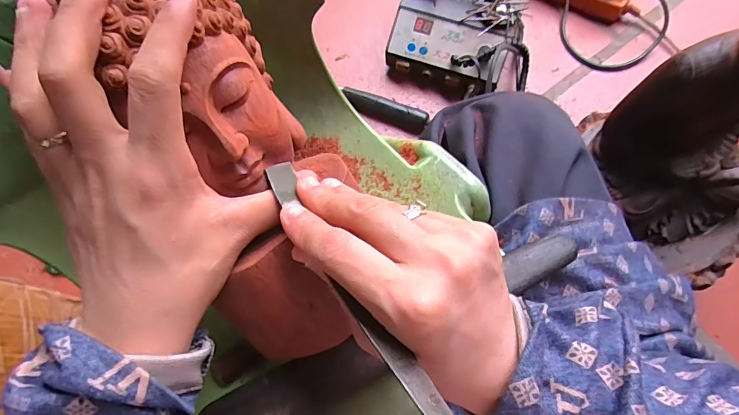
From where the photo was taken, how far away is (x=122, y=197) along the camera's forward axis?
0.177 m

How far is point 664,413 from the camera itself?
192 millimetres

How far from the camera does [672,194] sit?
43.8 centimetres

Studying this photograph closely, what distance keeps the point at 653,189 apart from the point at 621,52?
0.354 meters

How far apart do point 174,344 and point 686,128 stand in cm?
44.6

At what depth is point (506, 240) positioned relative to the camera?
369mm

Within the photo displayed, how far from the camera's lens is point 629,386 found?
19.3 cm

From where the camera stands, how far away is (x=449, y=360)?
17.7cm

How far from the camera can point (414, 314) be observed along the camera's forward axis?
16.3 cm

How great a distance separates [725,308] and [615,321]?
671 millimetres

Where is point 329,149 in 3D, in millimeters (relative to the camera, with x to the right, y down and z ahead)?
(-36, -52, 389)

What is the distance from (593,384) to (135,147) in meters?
0.224

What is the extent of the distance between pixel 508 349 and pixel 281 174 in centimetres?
14.0

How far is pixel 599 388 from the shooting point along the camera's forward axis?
19.8 cm

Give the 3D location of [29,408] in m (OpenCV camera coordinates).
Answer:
(-0.136, 0.080, 0.175)

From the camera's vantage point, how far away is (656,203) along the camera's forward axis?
43.7 cm

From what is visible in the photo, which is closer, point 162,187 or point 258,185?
point 162,187

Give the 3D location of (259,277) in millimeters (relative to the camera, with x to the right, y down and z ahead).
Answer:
(-56, 36, 223)

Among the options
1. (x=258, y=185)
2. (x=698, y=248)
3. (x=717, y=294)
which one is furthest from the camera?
(x=717, y=294)

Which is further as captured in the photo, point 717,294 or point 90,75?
point 717,294

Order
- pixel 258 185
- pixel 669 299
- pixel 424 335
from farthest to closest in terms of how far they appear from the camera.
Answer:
pixel 669 299
pixel 258 185
pixel 424 335

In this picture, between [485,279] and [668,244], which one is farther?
[668,244]

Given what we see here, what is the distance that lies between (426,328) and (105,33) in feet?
0.565
